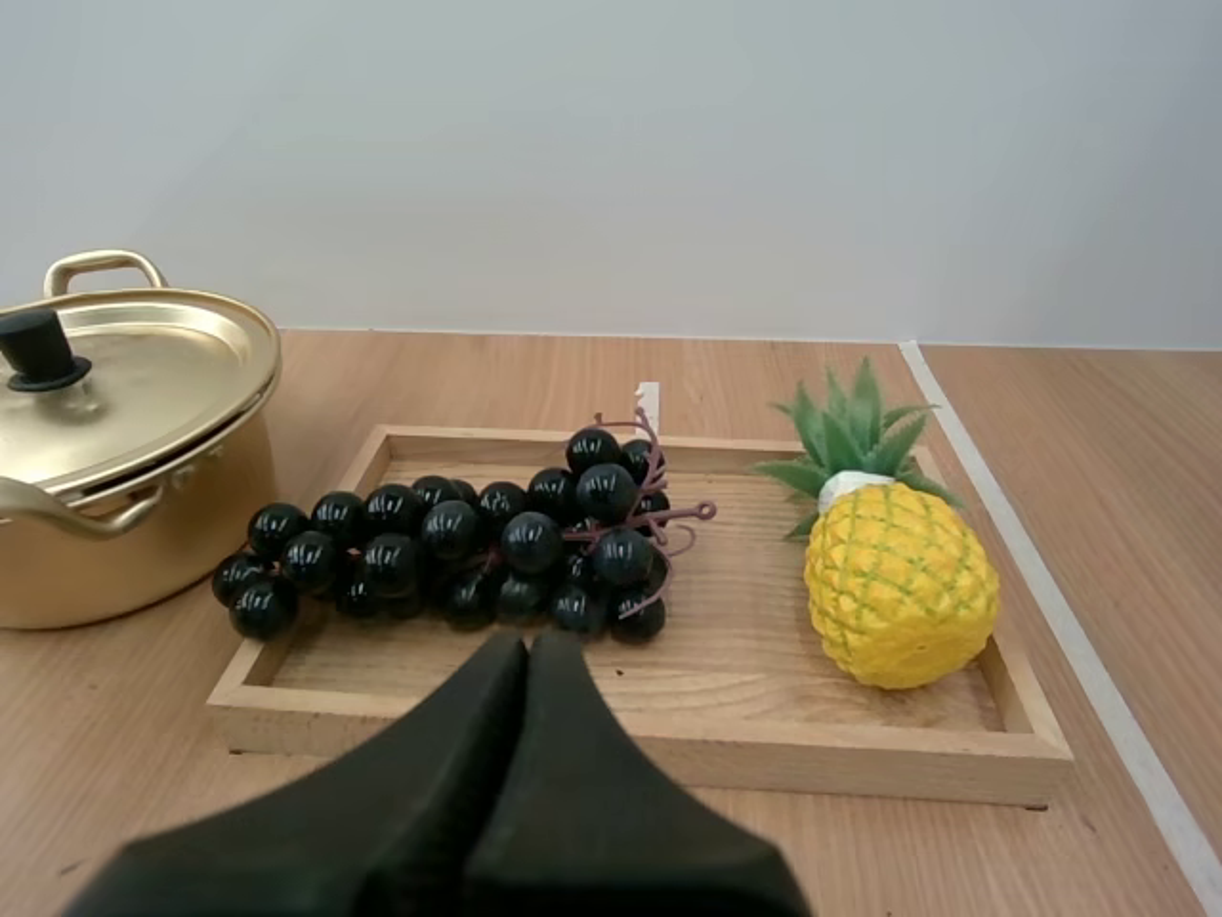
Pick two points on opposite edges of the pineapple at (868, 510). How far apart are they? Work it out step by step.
Actual size ~ 10.6 cm
Opposite edges: (826, 405), (936, 678)
Size in pixels = sqrt((936 - 826)**2 + (678 - 405)**2) = 294 px
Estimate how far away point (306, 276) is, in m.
0.474
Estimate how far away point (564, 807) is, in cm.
6.2
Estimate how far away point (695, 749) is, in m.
0.223
